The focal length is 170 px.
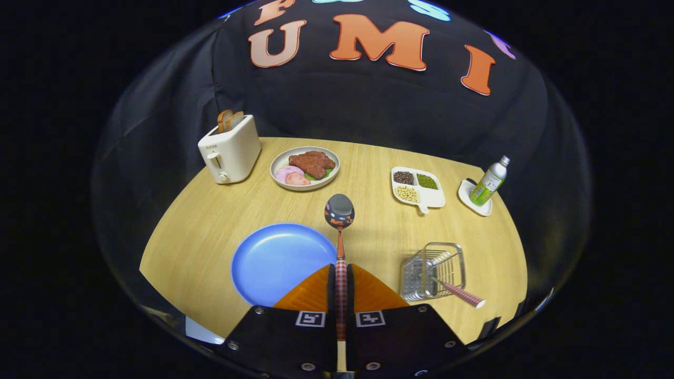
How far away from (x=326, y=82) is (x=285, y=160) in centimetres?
40.4

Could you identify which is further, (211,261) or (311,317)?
(211,261)

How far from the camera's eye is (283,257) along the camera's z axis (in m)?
0.291

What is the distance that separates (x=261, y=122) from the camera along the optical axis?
0.742m

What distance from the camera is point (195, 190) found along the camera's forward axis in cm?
41.6

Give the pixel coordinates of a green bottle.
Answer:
[489, 181]

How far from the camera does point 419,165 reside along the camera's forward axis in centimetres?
55.4

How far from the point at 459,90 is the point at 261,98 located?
2.859 feet

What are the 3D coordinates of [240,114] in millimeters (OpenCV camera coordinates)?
(-306, -287, 401)

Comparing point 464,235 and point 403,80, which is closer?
point 464,235

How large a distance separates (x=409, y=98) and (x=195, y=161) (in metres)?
1.101

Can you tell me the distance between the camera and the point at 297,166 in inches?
19.07

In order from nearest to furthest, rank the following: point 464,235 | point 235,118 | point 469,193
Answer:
1. point 464,235
2. point 235,118
3. point 469,193

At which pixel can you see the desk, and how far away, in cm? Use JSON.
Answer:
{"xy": [368, 163], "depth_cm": 54.4}

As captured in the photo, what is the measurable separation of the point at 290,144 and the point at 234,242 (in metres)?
0.476

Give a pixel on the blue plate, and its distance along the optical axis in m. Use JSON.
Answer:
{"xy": [274, 258], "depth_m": 0.287}

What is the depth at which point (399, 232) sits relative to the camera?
13.77 inches

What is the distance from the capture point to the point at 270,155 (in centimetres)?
56.8

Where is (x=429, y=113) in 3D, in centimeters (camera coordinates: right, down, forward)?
(35.7, -38.3, 55.4)

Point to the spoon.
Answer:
(339, 212)

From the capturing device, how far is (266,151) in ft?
1.926

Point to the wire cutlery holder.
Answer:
(433,270)
